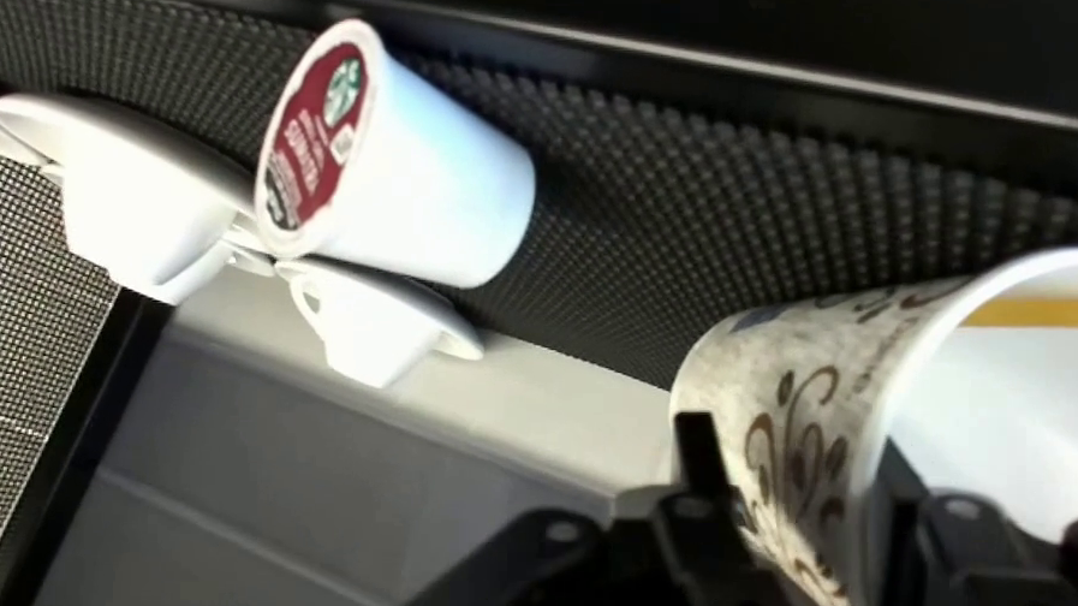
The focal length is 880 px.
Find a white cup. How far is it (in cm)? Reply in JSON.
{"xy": [392, 178], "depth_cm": 17.2}
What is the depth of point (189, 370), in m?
0.581
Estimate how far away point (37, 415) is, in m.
0.583
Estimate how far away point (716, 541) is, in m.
0.120
